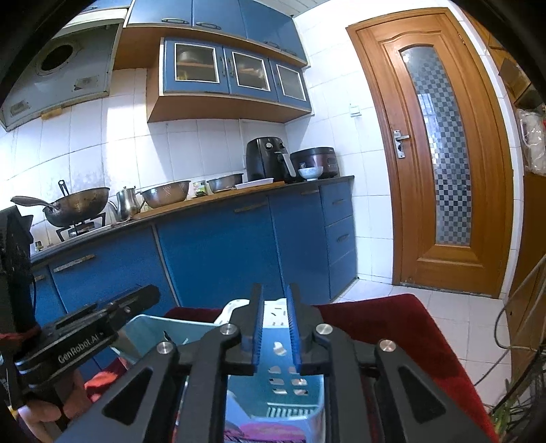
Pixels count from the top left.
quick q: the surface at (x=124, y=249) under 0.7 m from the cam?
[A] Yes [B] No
A
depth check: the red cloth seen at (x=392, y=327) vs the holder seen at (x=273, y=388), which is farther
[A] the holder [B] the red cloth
B
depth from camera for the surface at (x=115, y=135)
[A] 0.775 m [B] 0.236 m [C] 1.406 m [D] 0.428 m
A
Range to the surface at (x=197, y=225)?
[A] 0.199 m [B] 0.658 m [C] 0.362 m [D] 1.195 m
B
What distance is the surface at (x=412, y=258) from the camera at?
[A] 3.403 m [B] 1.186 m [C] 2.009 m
B
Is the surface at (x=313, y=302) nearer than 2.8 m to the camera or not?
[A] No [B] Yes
B
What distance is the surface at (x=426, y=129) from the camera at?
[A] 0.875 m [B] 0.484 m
A
